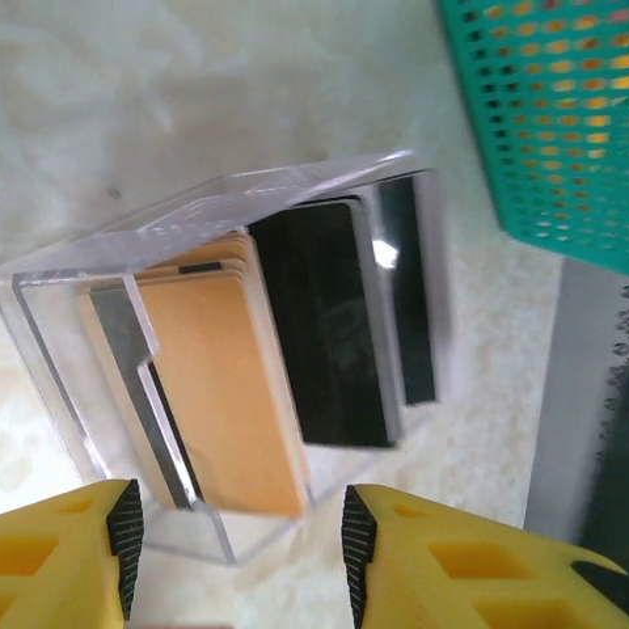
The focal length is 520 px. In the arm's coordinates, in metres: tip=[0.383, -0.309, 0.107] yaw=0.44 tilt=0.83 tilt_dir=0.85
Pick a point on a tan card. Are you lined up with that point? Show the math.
Tan card: at (227, 393)
Where the gripper would land, going straight down: (33, 397)
Gap right in the image ≈ 0.037 m
Gap up in the image ≈ 0.004 m
Image right, in the arm's axes = (cos(yaw), sin(yaw)) = (cos(0.44), sin(0.44)) = (0.905, 0.426)
Image up, in the arm's axes = (-sin(yaw), cos(yaw)) = (-0.426, 0.905)
Move = gap right × image right + gap up × image up = 0.037 × (0.905, 0.426) + 0.004 × (-0.426, 0.905) = (0.032, 0.019) m
Target = tip + move = (0.383, -0.309) + (0.032, 0.019) = (0.415, -0.290) m
Distance to move = √(0.032² + 0.019²) = 0.037 m
Lined up (within 0.02 m)? 0.037 ≥ 0.02, so no
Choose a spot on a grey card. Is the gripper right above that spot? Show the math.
Grey card: at (118, 328)
Where the gripper would land, going straight down: (33, 397)
Gap right in the image ≈ 0.019 m
Gap up in the image ≈ 0.022 m
Image right, in the arm's axes = (cos(yaw), sin(yaw)) = (cos(0.44), sin(0.44)) = (0.905, 0.426)
Image up, in the arm's axes = (-sin(yaw), cos(yaw)) = (-0.426, 0.905)
Move = gap right × image right + gap up × image up = 0.019 × (0.905, 0.426) + 0.022 × (-0.426, 0.905) = (0.008, 0.028) m
Target = tip + move = (0.383, -0.309) + (0.008, 0.028) = (0.391, -0.281) m
Distance to move = √(0.008² + 0.028²) = 0.029 m
Lined up (within 0.02 m)? 0.029 ≥ 0.02, so no
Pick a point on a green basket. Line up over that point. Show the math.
Green basket: at (562, 131)
Where the gripper would land, going straight down: (33, 397)
Gap right in the image ≈ 0.266 m
Gap up in the image ≈ 0.108 m
Image right, in the arm's axes = (cos(yaw), sin(yaw)) = (cos(0.44), sin(0.44)) = (0.905, 0.426)
Image up, in the arm's axes = (-sin(yaw), cos(yaw)) = (-0.426, 0.905)
Move = gap right × image right + gap up × image up = 0.266 × (0.905, 0.426) + 0.108 × (-0.426, 0.905) = (0.195, 0.211) m
Target = tip + move = (0.383, -0.309) + (0.195, 0.211) = (0.578, -0.098) m
Distance to move = √(0.195² + 0.211²) = 0.287 m
Already lined up (within 0.02 m)? 0.287 ≥ 0.02, so no
